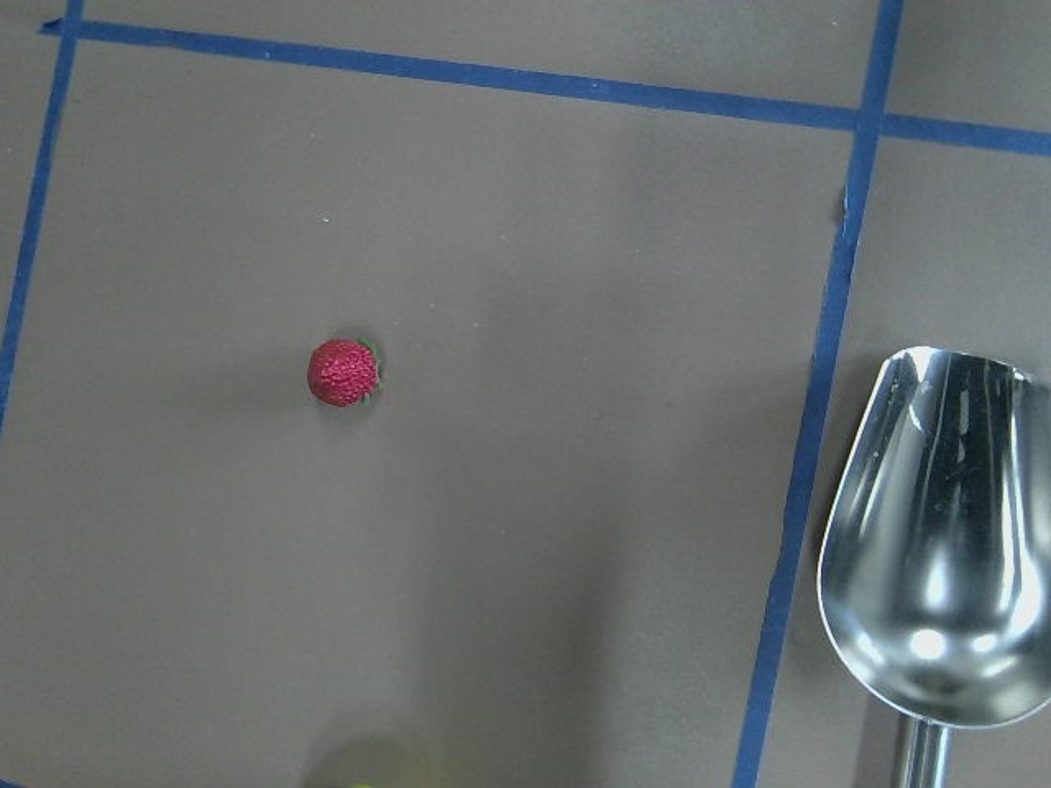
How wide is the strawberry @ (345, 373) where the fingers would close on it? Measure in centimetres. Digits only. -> 3.2
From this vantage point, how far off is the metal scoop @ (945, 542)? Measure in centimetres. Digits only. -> 30.2
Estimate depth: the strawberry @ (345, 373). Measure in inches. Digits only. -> 13.4
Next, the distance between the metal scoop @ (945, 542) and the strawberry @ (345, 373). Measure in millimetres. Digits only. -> 260
